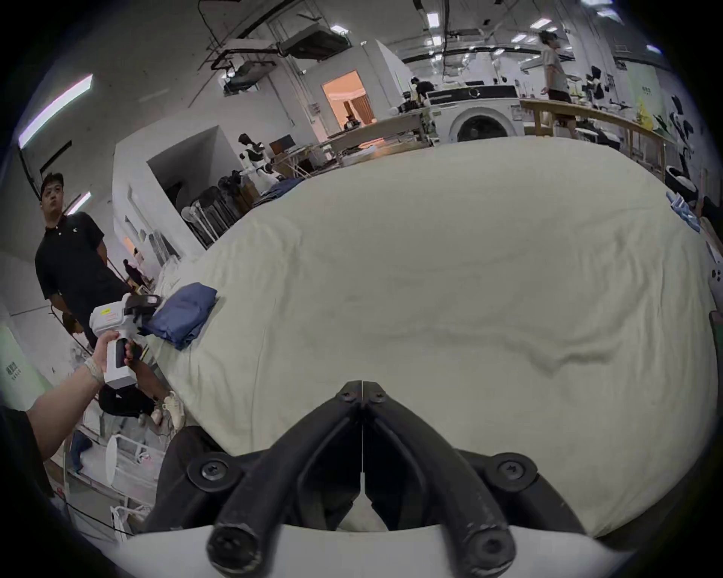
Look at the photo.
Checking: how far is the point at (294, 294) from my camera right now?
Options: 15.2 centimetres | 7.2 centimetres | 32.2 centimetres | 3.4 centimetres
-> 32.2 centimetres
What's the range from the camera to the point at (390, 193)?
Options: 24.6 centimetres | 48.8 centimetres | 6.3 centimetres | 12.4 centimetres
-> 48.8 centimetres
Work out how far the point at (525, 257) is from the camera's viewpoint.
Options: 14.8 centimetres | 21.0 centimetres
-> 21.0 centimetres
